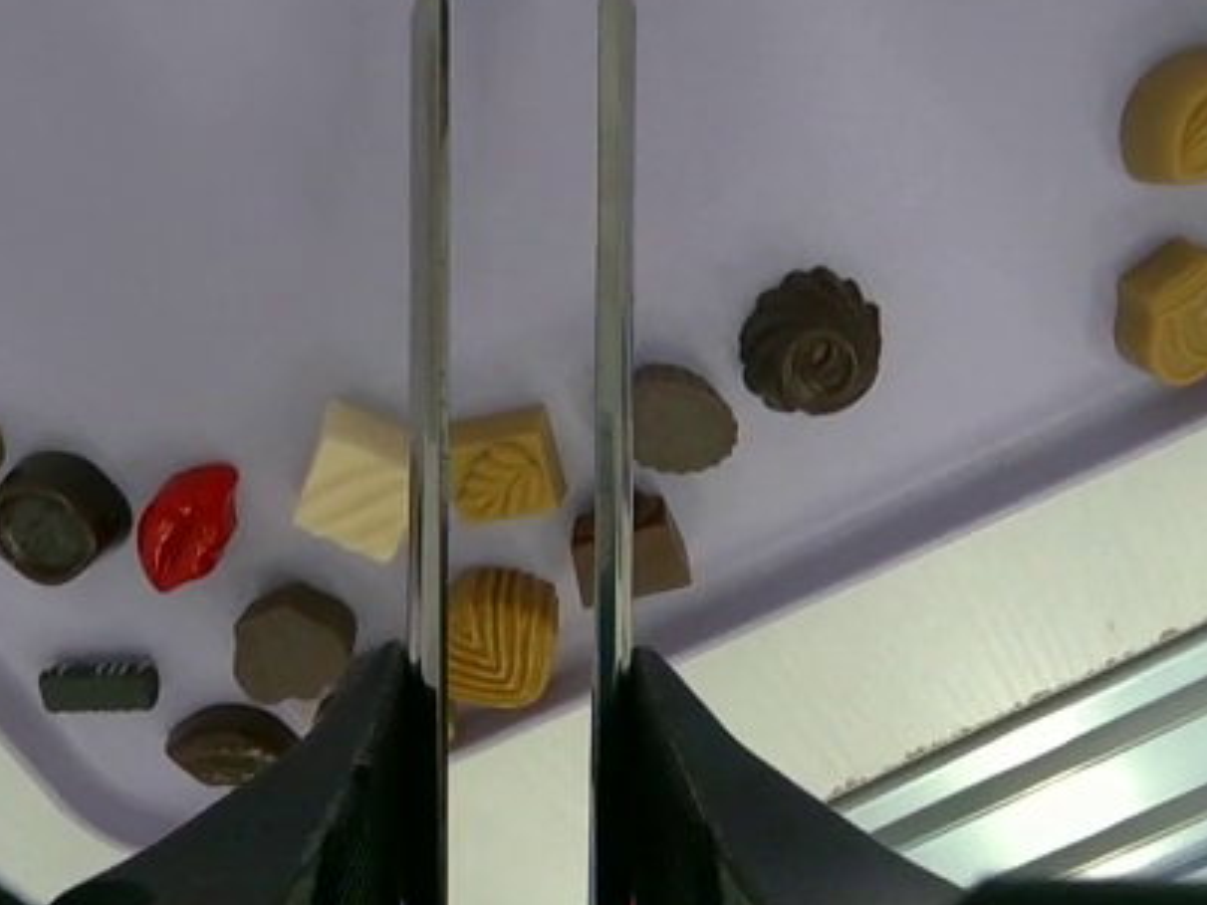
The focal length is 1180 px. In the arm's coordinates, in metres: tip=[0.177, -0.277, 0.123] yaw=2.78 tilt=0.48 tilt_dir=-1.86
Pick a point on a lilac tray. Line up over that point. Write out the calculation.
Lilac tray: pixel (37, 114)
Where the gripper would land: (539, 446)
Gap right in the picture: about -0.098 m
Gap up in the picture: about 0.062 m
Picture right, in the arm's axes = (cos(yaw), sin(yaw)) = (cos(2.78), sin(2.78)) = (-0.935, 0.354)
Picture up, in the arm's axes = (-sin(yaw), cos(yaw)) = (-0.354, -0.935)
Move = gap right * picture right + gap up * picture up = -0.098 * (-0.935, 0.354) + 0.062 * (-0.354, -0.935) = (0.070, -0.093) m
Goal = tip + move = (0.177, -0.277) + (0.070, -0.093) = (0.247, -0.370) m
Distance to move = sqrt(0.070^2 + (-0.093)^2) = 0.116 m
Already lined up (within 0.02 m)? 0.116 >= 0.02, so no
